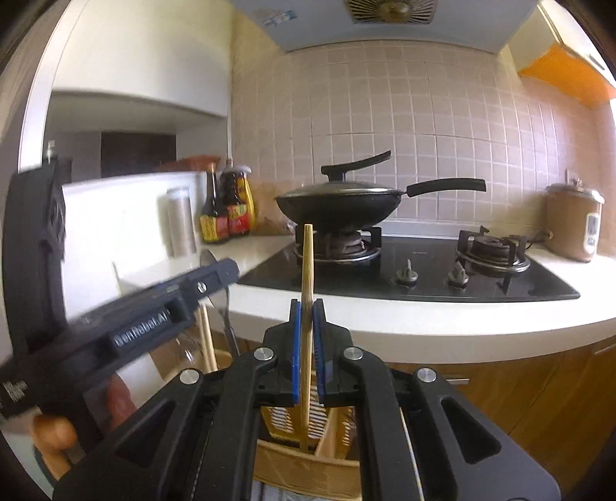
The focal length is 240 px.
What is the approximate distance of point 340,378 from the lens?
0.073 meters

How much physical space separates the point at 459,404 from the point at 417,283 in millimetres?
374

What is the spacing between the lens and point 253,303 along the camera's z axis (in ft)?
1.187

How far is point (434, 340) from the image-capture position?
253 mm

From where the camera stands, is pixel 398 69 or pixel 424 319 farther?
pixel 398 69

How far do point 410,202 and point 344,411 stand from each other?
2.459 feet

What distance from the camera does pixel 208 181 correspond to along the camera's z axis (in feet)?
2.361

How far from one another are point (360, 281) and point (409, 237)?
0.372 meters

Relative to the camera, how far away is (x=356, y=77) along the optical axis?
0.683 m

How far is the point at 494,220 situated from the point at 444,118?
1.343ft

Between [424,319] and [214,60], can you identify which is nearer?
[424,319]

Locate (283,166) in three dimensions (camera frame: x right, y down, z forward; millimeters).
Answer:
(-89, -326, 870)

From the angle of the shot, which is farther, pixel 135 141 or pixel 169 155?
pixel 169 155

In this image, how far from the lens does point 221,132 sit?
0.879 m

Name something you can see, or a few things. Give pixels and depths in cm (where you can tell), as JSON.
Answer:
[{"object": "brown cooker", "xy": [574, 224]}, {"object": "utensil holder", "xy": [327, 463]}, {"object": "wooden chopstick", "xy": [307, 270], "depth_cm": 13.8}]

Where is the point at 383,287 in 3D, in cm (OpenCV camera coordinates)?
(13.1, 6.1, 38.6)

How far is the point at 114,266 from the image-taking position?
462 millimetres

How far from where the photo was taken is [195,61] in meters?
0.599
